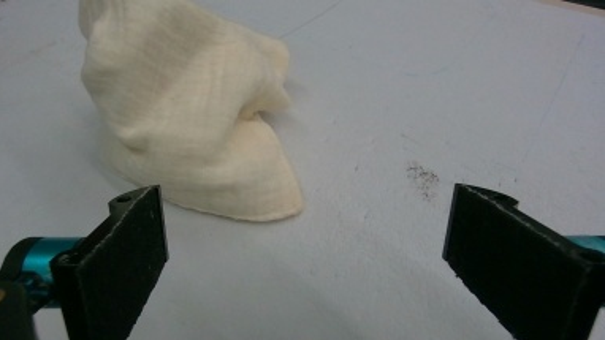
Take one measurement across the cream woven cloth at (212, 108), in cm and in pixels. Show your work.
Real span ~ 10.5 cm
Opposite edges: (102, 114), (287, 104)
Apparent span = sqrt((287 - 102)**2 + (114 - 104)**2) = 185 px
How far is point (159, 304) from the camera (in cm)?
14.7
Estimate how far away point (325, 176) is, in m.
0.192
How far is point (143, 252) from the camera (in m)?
0.086
